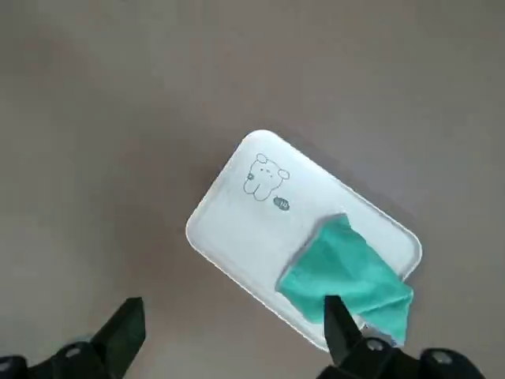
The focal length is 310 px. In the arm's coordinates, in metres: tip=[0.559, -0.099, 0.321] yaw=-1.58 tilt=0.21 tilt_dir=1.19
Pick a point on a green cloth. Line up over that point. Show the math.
Green cloth: pixel (339, 264)
Spot straight below the gripper: (289, 218)
Error right in the picture: about 0.071 m
Error up in the picture: about -0.058 m
Picture right, in the arm's axes = (cos(yaw), sin(yaw)) = (cos(-1.58), sin(-1.58)) = (-0.009, -1.000)
Picture up, in the arm's axes = (-sin(yaw), cos(yaw)) = (1.000, -0.009)
Move = error right * picture right + error up * picture up = 0.071 * (-0.009, -1.000) + (-0.058) * (1.000, -0.009) = (-0.059, -0.070) m
Target = tip + move = (0.559, -0.099) + (-0.059, -0.070) = (0.500, -0.169) m
Distance to move = sqrt((-0.059)^2 + (-0.070)^2) = 0.092 m
Lined up already (within 0.02 m)? 0.092 >= 0.02, so no
